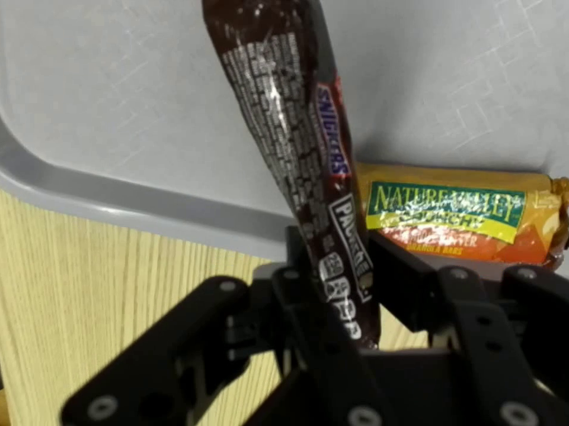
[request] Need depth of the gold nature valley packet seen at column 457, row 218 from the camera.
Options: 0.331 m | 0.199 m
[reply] 0.199 m
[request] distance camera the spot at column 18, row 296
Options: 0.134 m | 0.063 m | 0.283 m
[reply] 0.283 m
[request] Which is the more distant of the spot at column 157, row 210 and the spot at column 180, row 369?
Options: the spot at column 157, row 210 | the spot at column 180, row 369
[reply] the spot at column 157, row 210
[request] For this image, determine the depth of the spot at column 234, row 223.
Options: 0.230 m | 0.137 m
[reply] 0.230 m
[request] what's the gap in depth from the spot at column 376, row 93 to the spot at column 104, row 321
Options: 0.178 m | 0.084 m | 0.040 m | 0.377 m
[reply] 0.084 m
